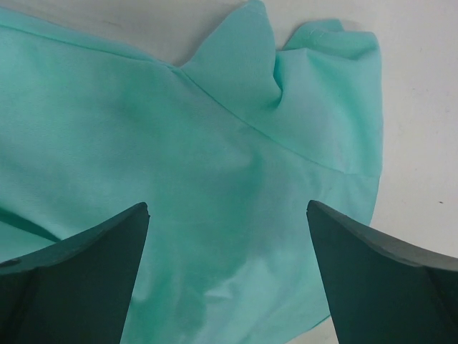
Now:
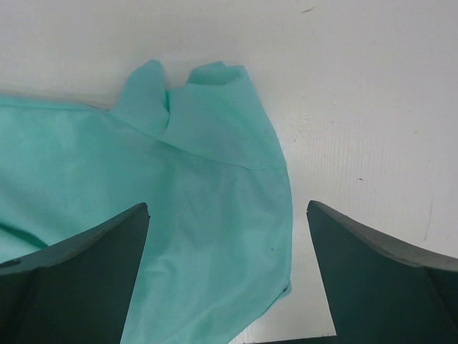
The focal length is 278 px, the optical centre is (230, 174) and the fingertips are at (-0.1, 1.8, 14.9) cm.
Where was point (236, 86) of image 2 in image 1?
[367, 64]
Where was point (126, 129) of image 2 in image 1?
[202, 98]
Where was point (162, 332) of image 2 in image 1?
out of view
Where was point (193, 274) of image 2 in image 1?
[258, 299]
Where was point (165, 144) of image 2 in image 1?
[255, 130]
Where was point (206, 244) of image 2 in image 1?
[282, 267]
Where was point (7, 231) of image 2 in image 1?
[9, 224]
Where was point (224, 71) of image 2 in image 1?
[352, 38]
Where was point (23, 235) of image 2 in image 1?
[31, 228]
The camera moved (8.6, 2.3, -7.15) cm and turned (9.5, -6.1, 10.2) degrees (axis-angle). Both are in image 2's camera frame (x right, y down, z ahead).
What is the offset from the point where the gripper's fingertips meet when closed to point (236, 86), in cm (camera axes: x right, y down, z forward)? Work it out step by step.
Match in image 1: (367, 64)
Lens distortion: small
Without the rotation = (367, 64) rotated by (-9.5, 6.1, -10.2) degrees = (378, 85)
Parallax in x = 378 - 236 = 142 px
Pixels from centre = 378 - 230 = 148 px
Depth = (focal length * move right - pixels from centre * move ahead) / parallax = (278 * 8.6 - 148 * (-7.15)) / 142 = (2390.8 - (-1058.2)) / 142 = 3449 / 142 = 24.3 cm
Right of the camera = (x - centre x) * depth / focal length = (236 - 230) * 24.3 / 278 = 0.5 cm
Down from the camera = (y - centre y) * depth / focal length = (86 - 174) * 24.3 / 278 = -7.7 cm
Offset = (right, down, depth) - fingertips = (0.5, -7.7, 24.3) - (-0.1, 1.8, 14.9) = (0.6, -9.5, 9.4) cm
Between the fingers? no
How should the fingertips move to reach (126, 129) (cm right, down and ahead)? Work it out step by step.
Match in image 1: (202, 98)
Lens distortion: small
Without the rotation = (202, 98) rotated by (-9.5, 6.1, -10.2) degrees = (223, 149)
Parallax in x = 223 - 126 = 97 px
Pixels from centre = 223 - 230 = -7 px
Depth = (focal length * move right - pixels from centre * move ahead) / parallax = (278 * 8.6 - (-7) * (-7.15)) / 97 = (2390.8 - 50.05) / 97 = 2340.75 / 97 = 24.1 cm
Right of the camera = (x - centre x) * depth / focal length = (126 - 230) * 24.1 / 278 = -9.0 cm
Down from the camera = (y - centre y) * depth / focal length = (129 - 174) * 24.1 / 278 = -3.9 cm
Offset = (right, down, depth) - fingertips = (-9.0, -3.9, 24.1) - (-0.1, 1.8, 14.9) = (-8.9, -5.7, 9.2) cm
Between the fingers? no
